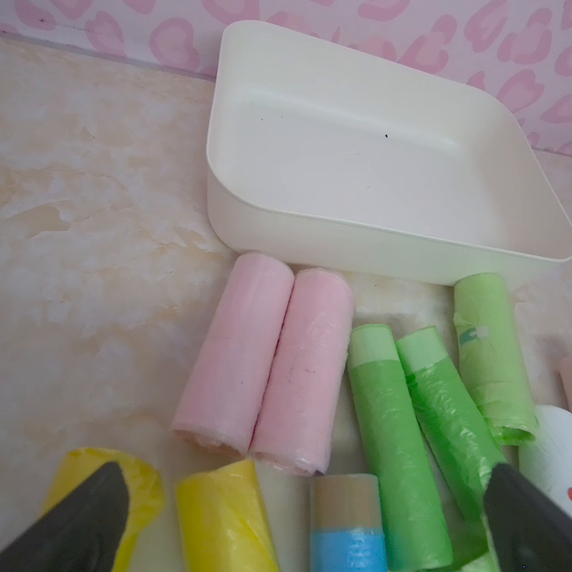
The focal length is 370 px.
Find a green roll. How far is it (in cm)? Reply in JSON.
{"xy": [413, 517], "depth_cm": 22.1}
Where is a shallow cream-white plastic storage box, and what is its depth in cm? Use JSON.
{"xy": [377, 168], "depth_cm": 44.6}
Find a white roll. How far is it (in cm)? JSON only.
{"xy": [553, 463], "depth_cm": 26.7}
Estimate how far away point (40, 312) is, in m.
0.257
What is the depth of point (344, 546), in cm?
20.2
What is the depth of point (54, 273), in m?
0.274
